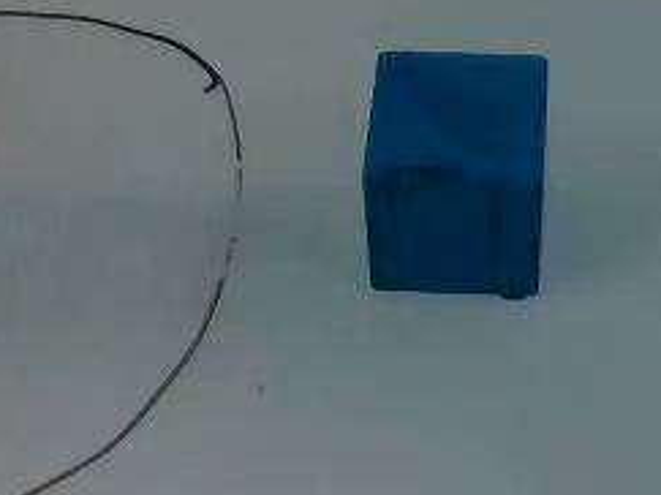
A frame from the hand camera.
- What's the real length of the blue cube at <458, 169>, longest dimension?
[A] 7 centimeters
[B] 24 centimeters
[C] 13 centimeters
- A
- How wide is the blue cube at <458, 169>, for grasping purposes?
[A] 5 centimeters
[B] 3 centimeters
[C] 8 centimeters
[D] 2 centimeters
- A
